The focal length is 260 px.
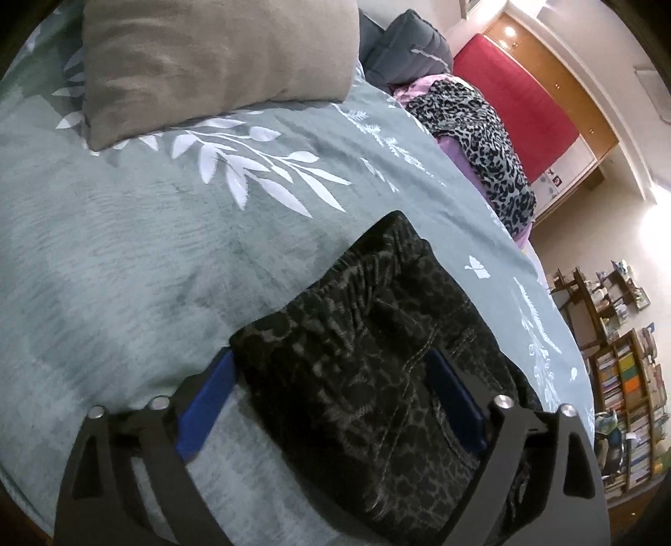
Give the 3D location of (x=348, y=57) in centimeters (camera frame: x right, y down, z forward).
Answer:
(2.7, -34.9, 29.8)

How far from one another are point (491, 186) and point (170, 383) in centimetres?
104.4

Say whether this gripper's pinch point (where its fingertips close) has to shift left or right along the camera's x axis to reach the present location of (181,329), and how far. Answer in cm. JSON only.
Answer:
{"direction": "left", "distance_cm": 6.6}

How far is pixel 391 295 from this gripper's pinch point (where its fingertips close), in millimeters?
46

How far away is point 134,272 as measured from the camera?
0.093m

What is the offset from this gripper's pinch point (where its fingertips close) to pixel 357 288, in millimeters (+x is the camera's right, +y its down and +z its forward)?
(13, -30, -4)

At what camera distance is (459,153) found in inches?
30.93

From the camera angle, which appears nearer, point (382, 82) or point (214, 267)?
point (214, 267)

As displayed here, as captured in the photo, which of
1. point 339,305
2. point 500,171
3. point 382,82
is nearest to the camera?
point 339,305

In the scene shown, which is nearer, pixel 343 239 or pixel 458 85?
pixel 343 239

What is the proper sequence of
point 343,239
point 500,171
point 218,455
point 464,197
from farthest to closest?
point 500,171, point 464,197, point 343,239, point 218,455

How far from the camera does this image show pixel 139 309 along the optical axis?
0.086 metres

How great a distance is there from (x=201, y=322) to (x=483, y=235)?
492mm

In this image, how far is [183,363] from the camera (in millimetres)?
89

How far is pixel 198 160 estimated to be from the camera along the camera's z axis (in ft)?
0.521

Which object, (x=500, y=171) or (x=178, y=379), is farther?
(x=500, y=171)

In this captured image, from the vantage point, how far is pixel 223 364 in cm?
9.1

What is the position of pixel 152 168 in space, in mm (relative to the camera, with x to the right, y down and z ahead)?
(-120, -73, 130)

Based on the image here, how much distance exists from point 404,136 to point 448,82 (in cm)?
106.6

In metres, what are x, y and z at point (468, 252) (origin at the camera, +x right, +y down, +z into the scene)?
(0.217, -0.041, 0.370)

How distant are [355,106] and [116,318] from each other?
19.77 inches

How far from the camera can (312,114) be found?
0.303 m

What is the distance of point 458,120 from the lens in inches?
33.16

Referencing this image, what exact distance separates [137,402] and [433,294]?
0.169m

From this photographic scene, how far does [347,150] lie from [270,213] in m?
0.165

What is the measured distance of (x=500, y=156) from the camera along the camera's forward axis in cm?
75.9

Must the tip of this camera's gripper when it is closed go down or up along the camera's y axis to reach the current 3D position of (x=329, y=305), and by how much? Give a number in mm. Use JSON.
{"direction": "up", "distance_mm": 23}
